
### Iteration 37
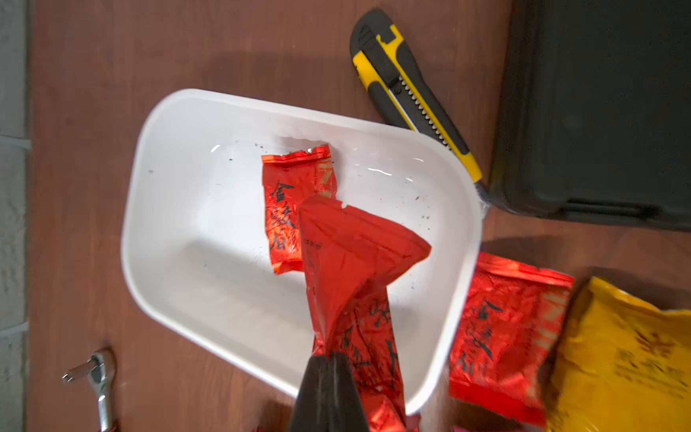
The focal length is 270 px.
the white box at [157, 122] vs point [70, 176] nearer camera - The white box at [157, 122]
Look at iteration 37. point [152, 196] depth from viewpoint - 214 millimeters

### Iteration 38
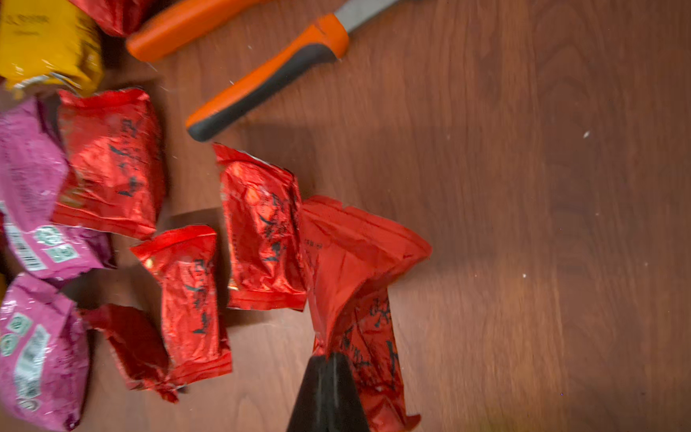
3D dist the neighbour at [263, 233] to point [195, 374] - 93 millimeters
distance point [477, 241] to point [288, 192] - 112 millimeters
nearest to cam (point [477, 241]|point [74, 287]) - Point [477, 241]
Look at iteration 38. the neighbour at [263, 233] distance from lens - 164 millimeters
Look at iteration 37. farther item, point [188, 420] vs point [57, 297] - Point [57, 297]
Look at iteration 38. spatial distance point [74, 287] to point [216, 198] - 149 millimeters
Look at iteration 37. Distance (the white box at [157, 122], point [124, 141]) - 123 millimeters
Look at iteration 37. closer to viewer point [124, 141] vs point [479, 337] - Point [479, 337]
